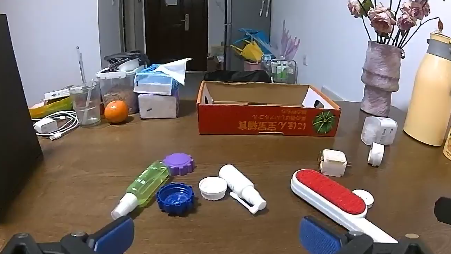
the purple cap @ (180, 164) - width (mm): 46
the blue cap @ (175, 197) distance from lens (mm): 374
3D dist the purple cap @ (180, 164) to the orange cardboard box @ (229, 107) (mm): 182
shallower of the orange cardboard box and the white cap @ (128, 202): white cap
